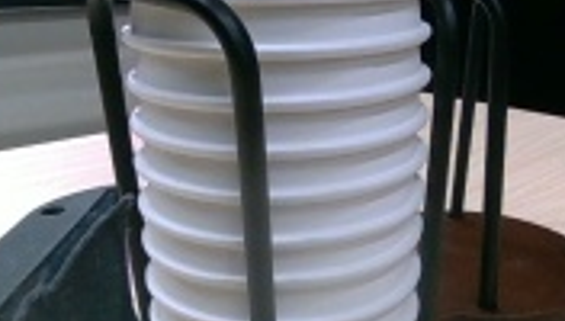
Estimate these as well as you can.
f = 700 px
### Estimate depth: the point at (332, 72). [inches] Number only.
6.7

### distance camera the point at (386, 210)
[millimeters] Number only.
189

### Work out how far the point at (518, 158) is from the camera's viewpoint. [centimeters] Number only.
47.7

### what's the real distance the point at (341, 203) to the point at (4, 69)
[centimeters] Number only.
148.8

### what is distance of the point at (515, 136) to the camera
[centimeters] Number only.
54.0

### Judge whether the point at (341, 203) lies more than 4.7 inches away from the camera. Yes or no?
yes

